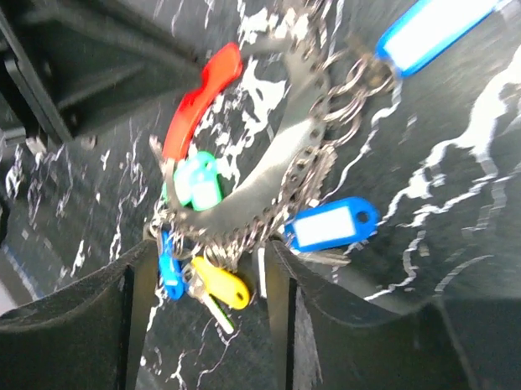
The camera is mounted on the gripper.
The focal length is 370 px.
Which side of the blue tag at (337, 224) is the yellow-tagged key at (226, 287) not on, left or right?
1: left 2: right
2: right
A graduated filter darkens the photo progressively toward its top edge. Which of the blue tag at (337, 224) or the yellow-tagged key at (226, 287) gets darkened more?
1: the yellow-tagged key 2: the blue tag
2: the blue tag
If the arm was aimed at the blue tag at (337, 224) but stopped at the yellow-tagged key at (226, 287), on which side of its target did it miss, right or left?
1: left 2: right
1: left
